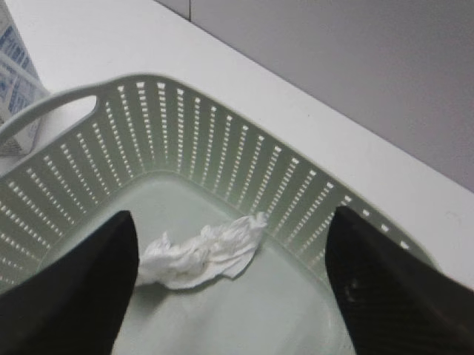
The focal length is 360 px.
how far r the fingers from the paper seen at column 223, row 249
112 mm
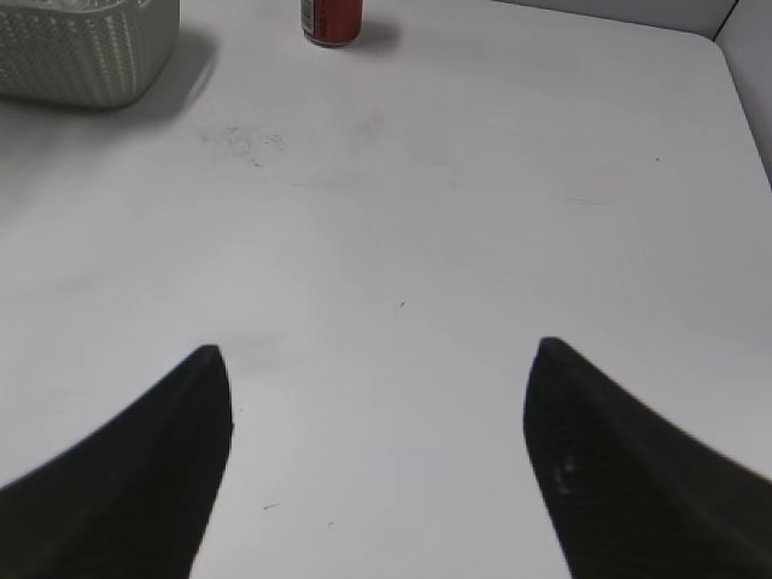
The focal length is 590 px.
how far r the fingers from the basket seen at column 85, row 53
387 mm
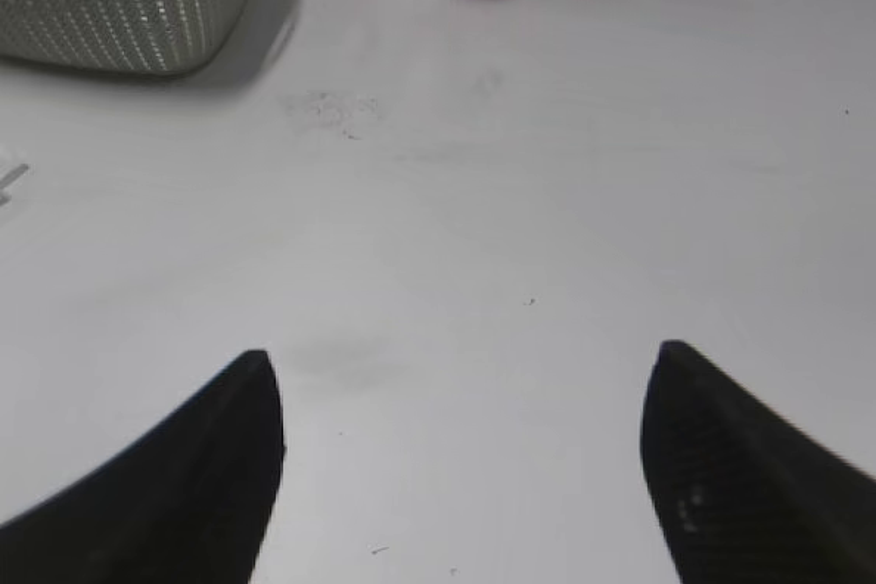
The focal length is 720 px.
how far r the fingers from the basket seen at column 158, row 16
384 mm
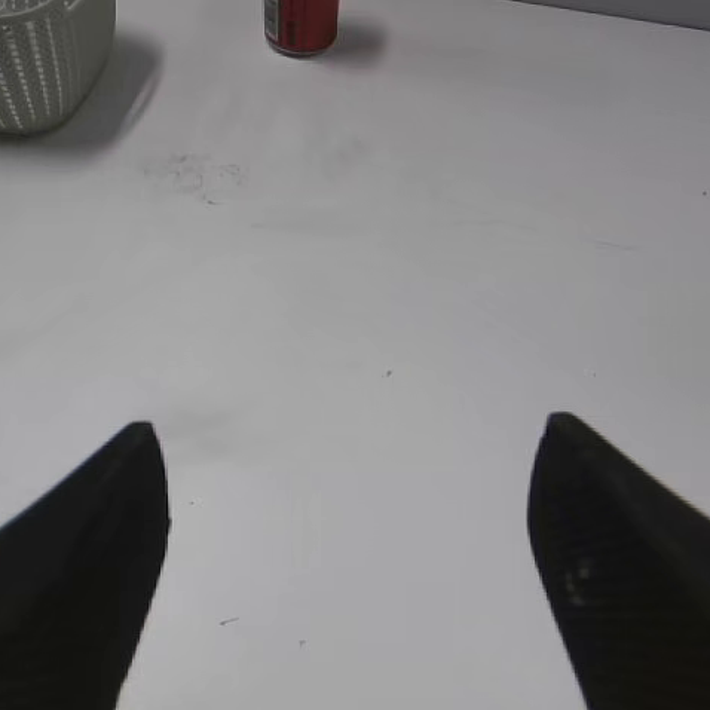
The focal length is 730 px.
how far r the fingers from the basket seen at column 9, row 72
386 mm
